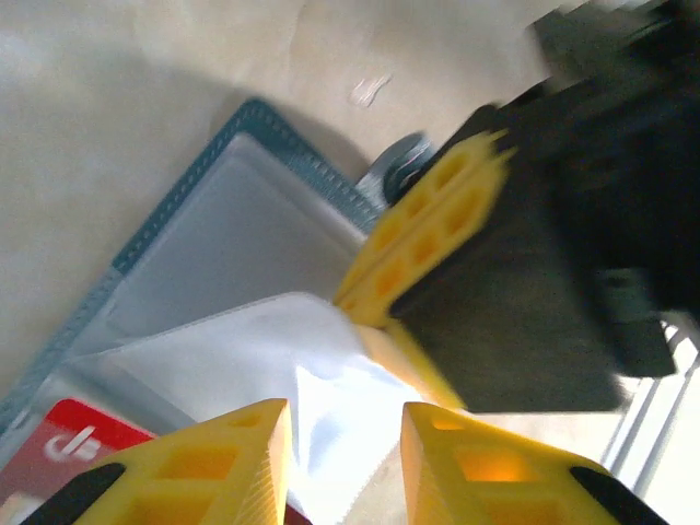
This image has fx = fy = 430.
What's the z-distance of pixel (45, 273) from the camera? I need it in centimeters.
10.2 cm
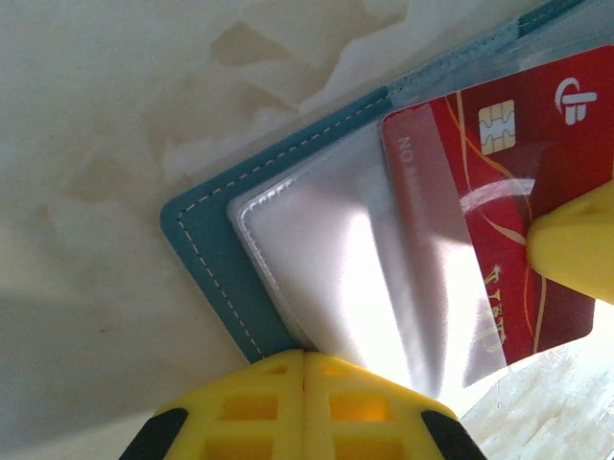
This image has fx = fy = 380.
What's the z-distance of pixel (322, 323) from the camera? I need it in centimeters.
9.0 cm
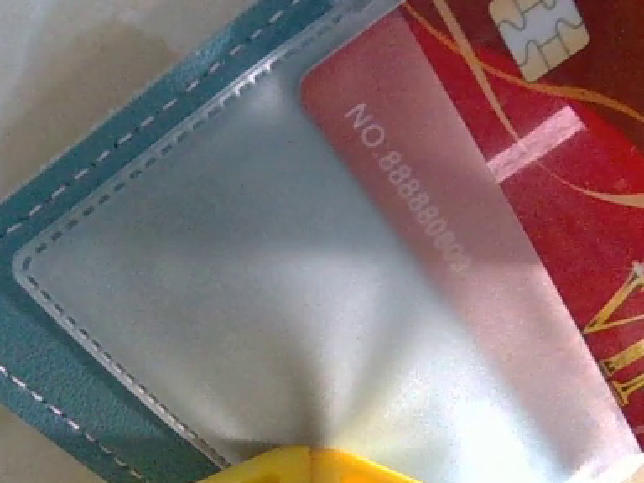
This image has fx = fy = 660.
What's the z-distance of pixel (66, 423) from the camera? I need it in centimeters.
8.2 cm
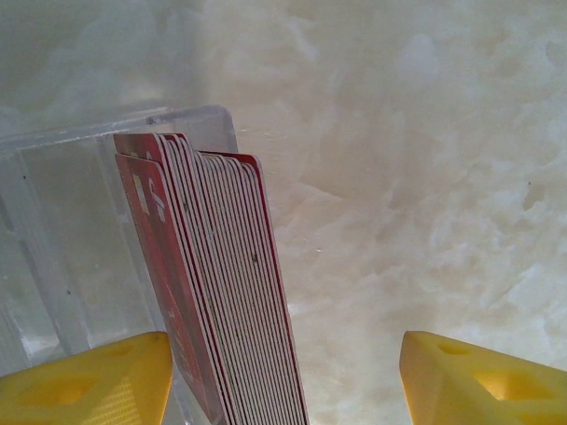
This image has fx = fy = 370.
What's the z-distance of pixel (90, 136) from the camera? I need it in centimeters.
14.5 cm
